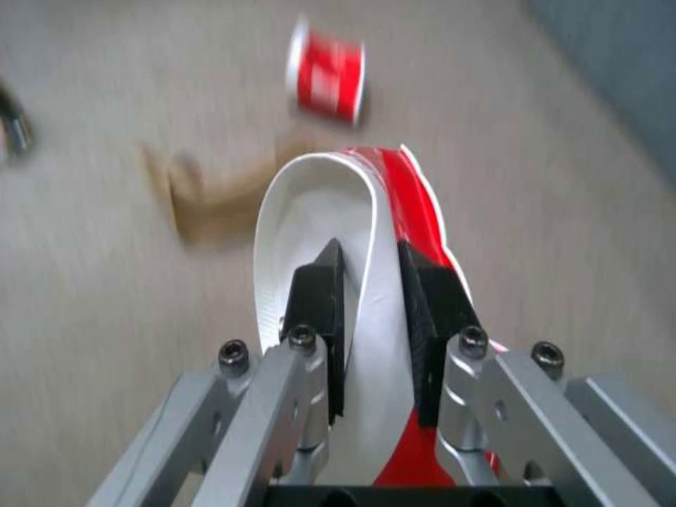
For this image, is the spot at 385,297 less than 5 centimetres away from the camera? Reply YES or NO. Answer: NO
